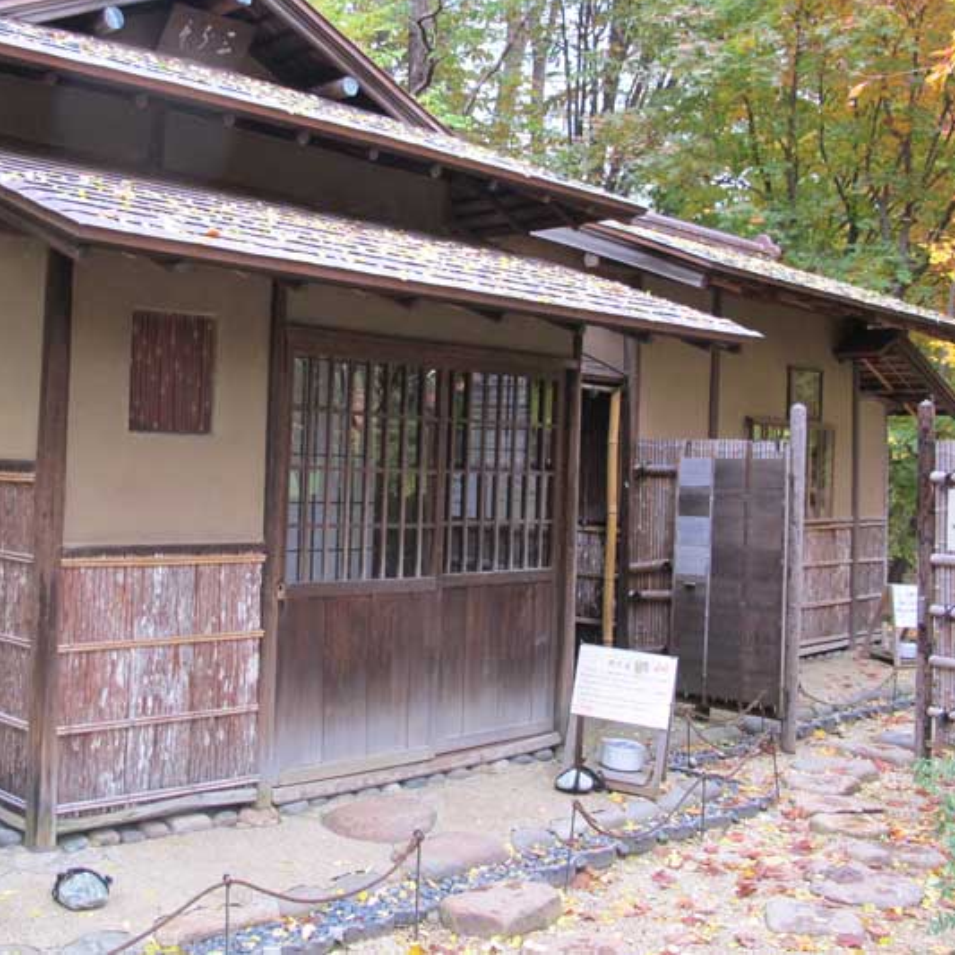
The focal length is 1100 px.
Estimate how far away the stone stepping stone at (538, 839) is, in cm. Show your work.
Edge pixels: (510, 842), (574, 839)
Actual size ≈ 37.5 cm
Apparent size = sqrt((574 - 510)^2 + (842 - 839)^2) = 64 px
Distance = focal length * actual size / apparent size = 1100 * 37.5 / 64 = 644.5 cm
